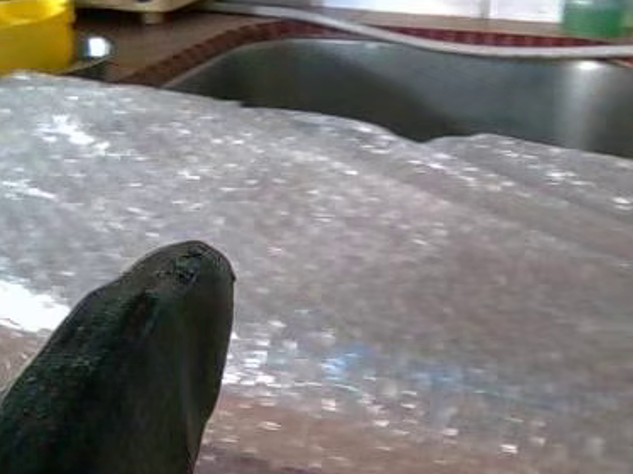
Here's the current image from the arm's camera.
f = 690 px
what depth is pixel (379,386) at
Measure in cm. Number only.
22.9
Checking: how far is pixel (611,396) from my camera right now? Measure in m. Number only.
0.199
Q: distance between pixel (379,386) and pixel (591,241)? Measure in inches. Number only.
4.4
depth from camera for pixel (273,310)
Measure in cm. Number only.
25.4
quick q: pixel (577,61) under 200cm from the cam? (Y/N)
Y
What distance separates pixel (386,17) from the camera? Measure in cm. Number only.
73.0
